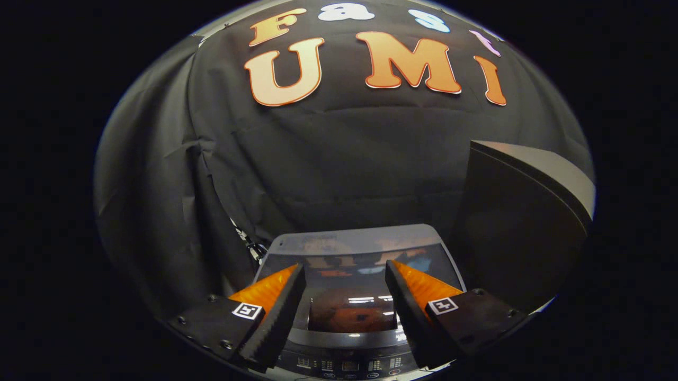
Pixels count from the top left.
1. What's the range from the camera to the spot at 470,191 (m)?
approximately 0.26 m
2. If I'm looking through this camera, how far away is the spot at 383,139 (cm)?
approximately 54 cm
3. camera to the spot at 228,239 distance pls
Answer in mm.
approximately 630 mm
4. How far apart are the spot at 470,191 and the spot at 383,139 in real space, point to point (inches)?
approximately 14 in
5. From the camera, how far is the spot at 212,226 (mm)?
approximately 559 mm
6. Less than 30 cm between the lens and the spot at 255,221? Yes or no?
no
